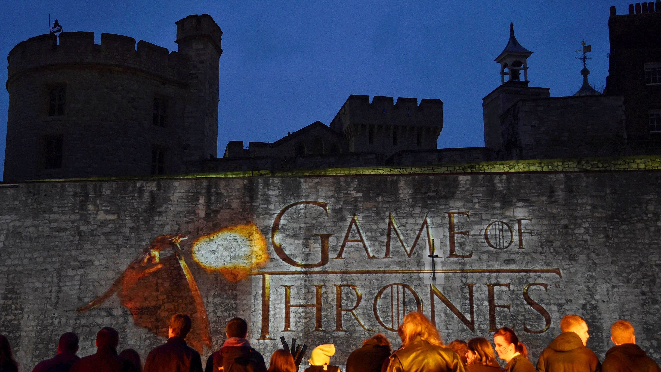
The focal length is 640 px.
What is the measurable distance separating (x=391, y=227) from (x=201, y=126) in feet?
30.3

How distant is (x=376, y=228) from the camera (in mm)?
15609

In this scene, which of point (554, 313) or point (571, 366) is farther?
point (554, 313)

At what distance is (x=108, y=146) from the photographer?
20.3m

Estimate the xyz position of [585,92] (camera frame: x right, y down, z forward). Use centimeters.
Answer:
(1831, -669, 4584)

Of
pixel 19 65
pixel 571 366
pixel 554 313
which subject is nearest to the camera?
pixel 571 366

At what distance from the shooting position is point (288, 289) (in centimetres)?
1524

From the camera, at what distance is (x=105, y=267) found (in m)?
15.6

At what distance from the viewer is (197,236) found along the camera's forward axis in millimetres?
15758

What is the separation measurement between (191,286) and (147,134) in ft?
24.2

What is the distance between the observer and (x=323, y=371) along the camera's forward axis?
19.2 feet

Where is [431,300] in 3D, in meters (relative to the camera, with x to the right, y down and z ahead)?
(2.38, 2.70, 15.02)

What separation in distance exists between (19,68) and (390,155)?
17.7 meters

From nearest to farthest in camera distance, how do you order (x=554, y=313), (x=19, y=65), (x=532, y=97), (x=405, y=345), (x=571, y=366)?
(x=405, y=345)
(x=571, y=366)
(x=554, y=313)
(x=19, y=65)
(x=532, y=97)

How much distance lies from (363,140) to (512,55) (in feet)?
29.4

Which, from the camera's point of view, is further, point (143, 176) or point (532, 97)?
point (532, 97)

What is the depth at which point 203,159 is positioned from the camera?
21219mm

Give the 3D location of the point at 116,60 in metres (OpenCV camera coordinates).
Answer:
(-6.92, -4.04, 20.58)

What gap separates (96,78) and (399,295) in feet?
40.2

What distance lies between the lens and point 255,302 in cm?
1522

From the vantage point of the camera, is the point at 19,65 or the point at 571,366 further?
the point at 19,65

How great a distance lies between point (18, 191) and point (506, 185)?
1232cm

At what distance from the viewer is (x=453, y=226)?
51.0 feet
